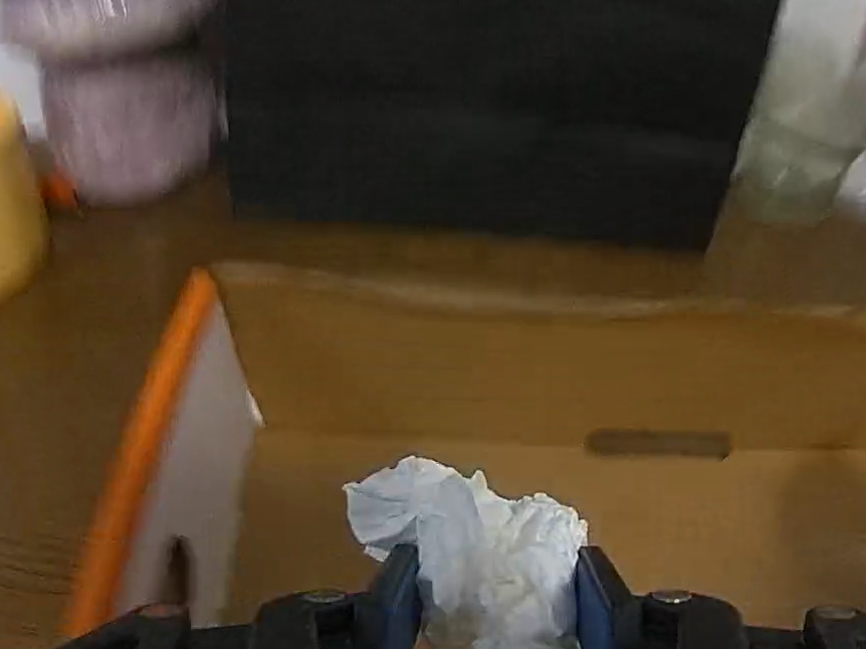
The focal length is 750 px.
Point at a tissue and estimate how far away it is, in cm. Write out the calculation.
Location: (495, 561)
Opposite edges: (428, 641), (574, 560)
Apparent span = sqrt((574 - 428)**2 + (641 - 560)**2) = 167 px
Actual span ~ 3.2 cm
Distance = focal length * actual span / apparent span = 750 * 3.2 / 167 = 14.4 cm
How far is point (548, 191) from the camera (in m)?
0.369
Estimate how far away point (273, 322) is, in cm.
23.9
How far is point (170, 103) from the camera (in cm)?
36.3
